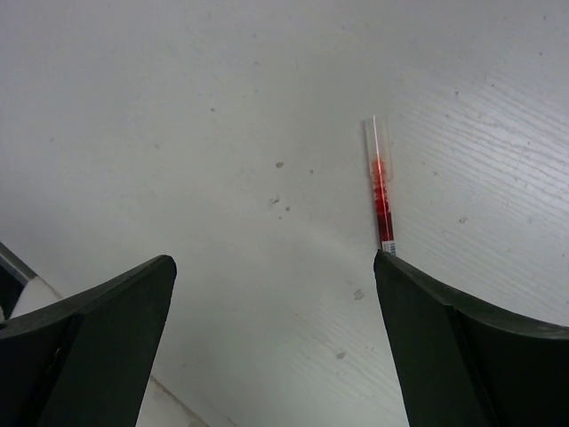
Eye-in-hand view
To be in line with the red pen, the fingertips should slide 6.7 cm right.
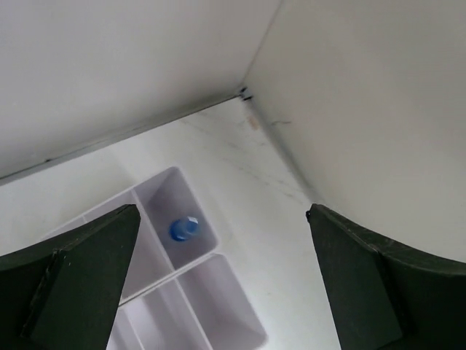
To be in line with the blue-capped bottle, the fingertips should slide 4.7 cm left.
